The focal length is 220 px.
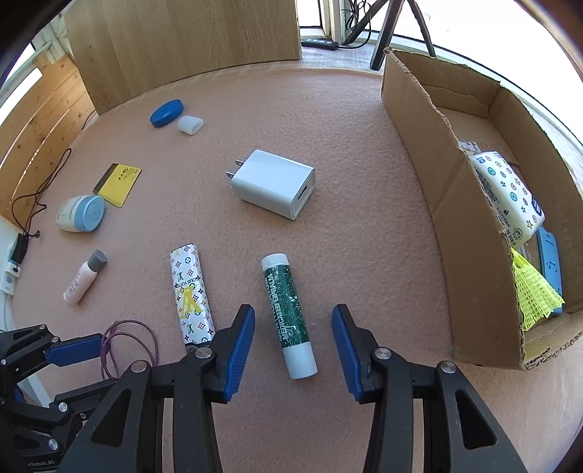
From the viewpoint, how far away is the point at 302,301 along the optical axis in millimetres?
128

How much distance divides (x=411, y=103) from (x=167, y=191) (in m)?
0.211

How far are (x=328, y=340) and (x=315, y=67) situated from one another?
30.6 centimetres

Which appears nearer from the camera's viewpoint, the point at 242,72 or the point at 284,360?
the point at 284,360

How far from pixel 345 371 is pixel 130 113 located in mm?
469

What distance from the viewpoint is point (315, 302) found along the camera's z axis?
12.7 cm

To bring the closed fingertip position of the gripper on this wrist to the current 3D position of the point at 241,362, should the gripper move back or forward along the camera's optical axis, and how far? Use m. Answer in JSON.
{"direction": "back", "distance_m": 0.045}

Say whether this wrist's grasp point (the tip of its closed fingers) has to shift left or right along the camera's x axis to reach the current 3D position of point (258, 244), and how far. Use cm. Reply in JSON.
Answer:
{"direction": "left", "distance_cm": 2.3}

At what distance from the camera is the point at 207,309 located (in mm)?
127

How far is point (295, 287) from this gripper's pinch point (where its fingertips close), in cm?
1.6

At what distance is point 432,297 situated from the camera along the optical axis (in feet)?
0.386

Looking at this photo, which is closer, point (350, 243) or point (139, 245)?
point (350, 243)

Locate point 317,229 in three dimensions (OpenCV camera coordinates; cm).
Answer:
(1.6, -1.5, 14.3)

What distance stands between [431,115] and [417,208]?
0.217ft

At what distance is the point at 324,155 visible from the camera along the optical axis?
0.535 ft

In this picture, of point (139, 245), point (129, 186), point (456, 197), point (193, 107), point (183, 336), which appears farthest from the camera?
point (193, 107)

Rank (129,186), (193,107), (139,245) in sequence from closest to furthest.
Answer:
(139,245), (129,186), (193,107)

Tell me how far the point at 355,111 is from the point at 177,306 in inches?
8.70

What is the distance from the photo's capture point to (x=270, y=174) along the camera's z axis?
5.32 inches

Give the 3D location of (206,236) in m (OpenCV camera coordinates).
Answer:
(-0.061, -0.011, 0.152)

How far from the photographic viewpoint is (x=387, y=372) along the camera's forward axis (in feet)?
0.216

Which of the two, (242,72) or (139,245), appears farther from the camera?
(242,72)

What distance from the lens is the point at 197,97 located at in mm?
230

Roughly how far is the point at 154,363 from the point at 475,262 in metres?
0.205

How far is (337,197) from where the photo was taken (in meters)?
0.149

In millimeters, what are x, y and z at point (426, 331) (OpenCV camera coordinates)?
(80, 47, 111)

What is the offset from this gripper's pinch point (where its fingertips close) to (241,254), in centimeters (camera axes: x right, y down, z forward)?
(-3.4, -3.5, 1.4)
